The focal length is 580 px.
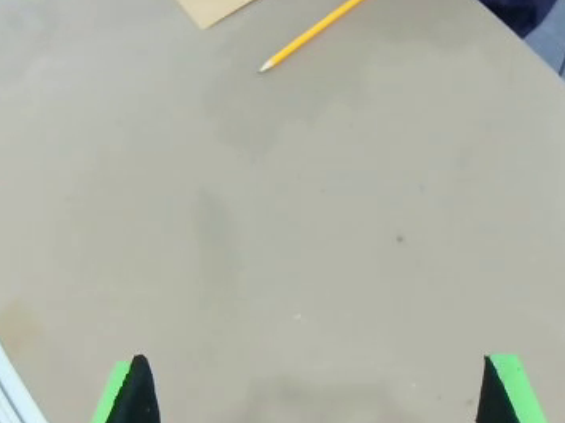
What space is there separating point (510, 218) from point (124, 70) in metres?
0.405

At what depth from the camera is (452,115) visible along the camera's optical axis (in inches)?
21.14

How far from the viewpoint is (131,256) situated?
50.1 centimetres

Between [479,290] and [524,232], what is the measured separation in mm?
71

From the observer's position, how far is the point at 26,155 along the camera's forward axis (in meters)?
0.540

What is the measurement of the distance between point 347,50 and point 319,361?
30.6cm

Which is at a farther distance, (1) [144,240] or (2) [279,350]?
(1) [144,240]

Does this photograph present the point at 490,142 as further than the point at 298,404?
Yes

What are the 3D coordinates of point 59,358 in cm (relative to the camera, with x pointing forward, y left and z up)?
(47.3, 19.7, -12.8)

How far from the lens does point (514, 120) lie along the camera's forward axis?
53.3 cm

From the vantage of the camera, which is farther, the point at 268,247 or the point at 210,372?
the point at 268,247

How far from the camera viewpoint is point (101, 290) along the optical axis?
0.492 m

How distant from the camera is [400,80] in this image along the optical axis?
0.551 m

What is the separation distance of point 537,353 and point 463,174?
17.7 centimetres

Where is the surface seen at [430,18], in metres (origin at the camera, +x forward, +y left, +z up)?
(0.577, -0.155, 0.206)

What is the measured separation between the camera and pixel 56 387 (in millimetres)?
465

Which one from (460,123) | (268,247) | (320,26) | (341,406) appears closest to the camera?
(341,406)

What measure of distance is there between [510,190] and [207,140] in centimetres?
28.6

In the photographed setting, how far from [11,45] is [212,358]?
0.414 meters

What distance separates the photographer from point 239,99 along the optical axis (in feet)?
1.804

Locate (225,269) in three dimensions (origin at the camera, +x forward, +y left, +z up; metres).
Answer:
(0.495, 0.050, -0.050)

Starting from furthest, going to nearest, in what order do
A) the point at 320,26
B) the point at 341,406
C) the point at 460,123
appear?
the point at 320,26 → the point at 460,123 → the point at 341,406

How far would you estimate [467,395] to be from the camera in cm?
44.9
